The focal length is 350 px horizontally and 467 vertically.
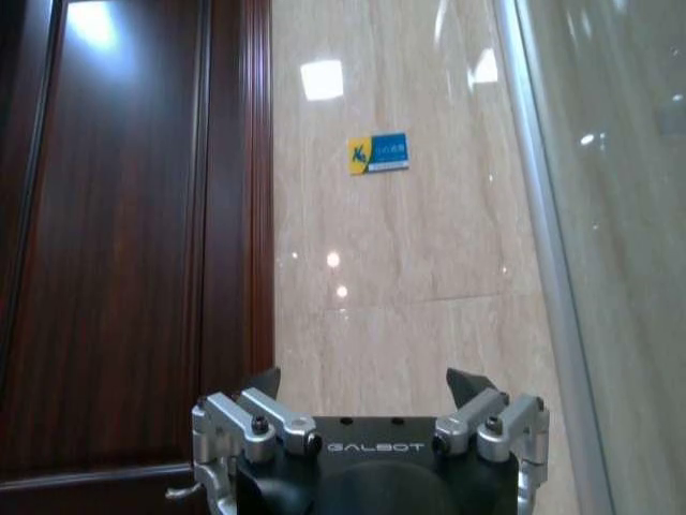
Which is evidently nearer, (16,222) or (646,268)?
(646,268)

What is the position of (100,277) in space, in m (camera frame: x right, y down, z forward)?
(-0.549, 0.022, 0.773)

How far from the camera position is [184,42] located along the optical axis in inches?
34.47

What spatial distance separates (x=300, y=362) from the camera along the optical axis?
631 millimetres

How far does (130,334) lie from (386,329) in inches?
21.79

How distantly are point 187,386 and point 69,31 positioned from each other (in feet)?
2.527

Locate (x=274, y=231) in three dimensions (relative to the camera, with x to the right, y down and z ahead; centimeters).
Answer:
(-13.9, -4.8, 68.1)

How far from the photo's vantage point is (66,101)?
856 mm

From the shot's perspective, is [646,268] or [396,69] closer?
[646,268]

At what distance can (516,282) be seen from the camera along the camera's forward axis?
24.56 inches

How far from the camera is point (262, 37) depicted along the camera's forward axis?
0.746m

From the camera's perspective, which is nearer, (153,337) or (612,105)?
(612,105)

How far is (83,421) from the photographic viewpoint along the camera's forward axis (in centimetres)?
72.2

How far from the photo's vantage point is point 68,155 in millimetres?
828

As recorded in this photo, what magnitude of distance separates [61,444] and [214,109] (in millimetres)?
635

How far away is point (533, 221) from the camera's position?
64.6cm

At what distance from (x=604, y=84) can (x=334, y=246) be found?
52.1 cm

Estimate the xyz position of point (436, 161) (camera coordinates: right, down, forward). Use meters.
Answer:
(0.181, -0.153, 0.691)

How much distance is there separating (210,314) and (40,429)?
0.392 m

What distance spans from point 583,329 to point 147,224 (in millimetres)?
896

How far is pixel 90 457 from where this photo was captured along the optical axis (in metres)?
0.711
